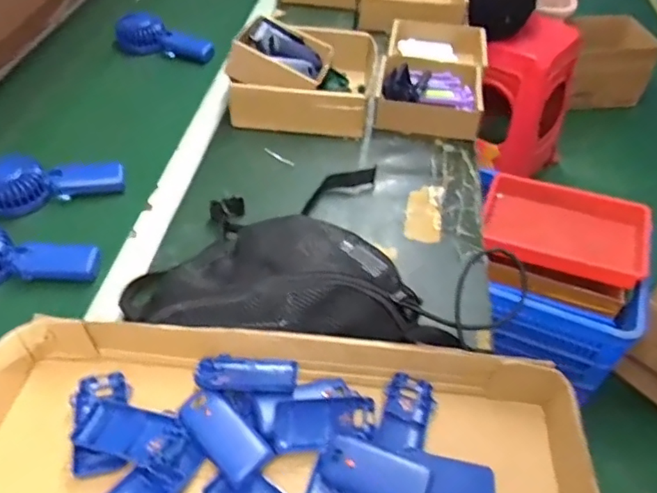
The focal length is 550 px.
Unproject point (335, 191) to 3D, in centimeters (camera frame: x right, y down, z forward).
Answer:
(1.0, -7.4, 75.0)

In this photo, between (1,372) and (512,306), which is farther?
(512,306)

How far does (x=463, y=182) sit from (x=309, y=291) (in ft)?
1.159

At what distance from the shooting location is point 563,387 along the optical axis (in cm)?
49.1

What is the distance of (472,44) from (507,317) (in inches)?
23.52

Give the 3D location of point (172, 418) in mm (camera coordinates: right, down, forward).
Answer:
(-136, 151, 488)

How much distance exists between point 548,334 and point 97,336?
968 mm

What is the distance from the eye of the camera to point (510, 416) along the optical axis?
1.742 feet

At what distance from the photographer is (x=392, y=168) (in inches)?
30.79

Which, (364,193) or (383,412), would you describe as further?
(364,193)

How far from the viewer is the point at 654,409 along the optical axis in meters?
1.370

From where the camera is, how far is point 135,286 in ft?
1.919

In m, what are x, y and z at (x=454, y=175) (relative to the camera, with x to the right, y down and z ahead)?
(0.179, -0.101, 0.775)

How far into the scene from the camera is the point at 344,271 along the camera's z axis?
0.530 metres

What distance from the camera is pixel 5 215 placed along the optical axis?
0.719 metres

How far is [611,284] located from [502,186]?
13.91 inches

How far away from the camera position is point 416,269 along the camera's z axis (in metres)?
0.683

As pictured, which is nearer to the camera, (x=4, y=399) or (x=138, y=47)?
(x=4, y=399)

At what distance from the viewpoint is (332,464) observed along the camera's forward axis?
0.470 m

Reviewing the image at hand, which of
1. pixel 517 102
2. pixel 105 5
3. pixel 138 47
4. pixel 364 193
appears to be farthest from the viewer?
pixel 517 102

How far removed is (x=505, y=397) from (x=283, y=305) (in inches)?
9.15

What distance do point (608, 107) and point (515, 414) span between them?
7.738 feet

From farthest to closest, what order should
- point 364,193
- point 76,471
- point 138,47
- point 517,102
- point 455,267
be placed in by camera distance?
point 517,102 > point 138,47 > point 364,193 > point 455,267 > point 76,471
